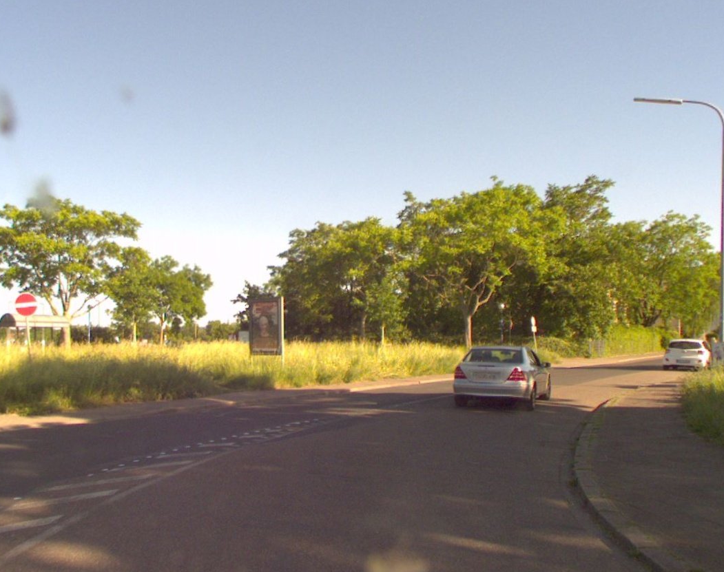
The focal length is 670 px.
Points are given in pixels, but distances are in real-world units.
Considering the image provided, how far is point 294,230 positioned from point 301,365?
118 ft

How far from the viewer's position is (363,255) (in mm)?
46316

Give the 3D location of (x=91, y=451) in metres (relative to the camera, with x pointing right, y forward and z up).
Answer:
(-3.76, 8.61, -2.26)

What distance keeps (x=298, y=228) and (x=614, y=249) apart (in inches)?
933

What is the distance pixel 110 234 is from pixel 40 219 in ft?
17.7

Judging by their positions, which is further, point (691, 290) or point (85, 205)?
point (691, 290)

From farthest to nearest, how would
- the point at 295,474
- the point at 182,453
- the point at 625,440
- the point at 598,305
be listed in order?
the point at 598,305
the point at 625,440
the point at 182,453
the point at 295,474

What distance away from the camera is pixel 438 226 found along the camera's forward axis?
4747cm

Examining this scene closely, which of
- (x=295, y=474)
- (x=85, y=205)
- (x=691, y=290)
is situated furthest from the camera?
(x=691, y=290)

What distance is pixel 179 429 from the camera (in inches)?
433

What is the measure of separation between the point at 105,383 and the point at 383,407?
6768 mm

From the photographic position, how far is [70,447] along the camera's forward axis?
8.89m

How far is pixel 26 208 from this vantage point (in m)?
43.7

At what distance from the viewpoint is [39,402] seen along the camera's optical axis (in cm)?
1385

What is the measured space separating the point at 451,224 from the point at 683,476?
4085cm

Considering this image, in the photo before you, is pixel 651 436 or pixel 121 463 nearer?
pixel 121 463

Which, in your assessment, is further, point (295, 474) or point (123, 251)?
point (123, 251)

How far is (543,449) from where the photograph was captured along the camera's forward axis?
10340 mm

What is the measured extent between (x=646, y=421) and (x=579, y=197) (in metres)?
42.7

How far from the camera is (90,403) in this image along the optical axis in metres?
14.7

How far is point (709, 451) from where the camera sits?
954 cm

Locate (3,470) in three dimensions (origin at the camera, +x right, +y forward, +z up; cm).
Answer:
(-418, 701, -211)

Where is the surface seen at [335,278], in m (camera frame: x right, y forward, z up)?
(-2.48, 52.14, 0.55)
